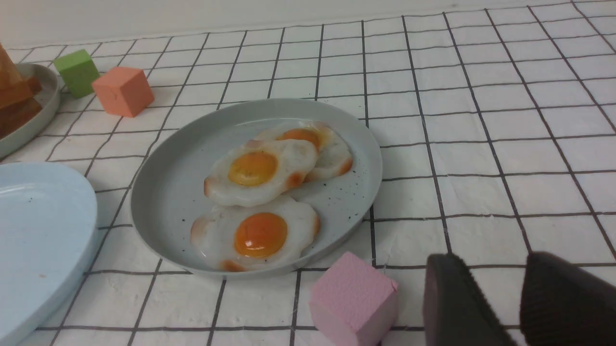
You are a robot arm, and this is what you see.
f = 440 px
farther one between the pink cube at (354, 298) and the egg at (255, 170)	The egg.
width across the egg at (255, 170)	8.8 cm.
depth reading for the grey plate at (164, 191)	34.3 cm.
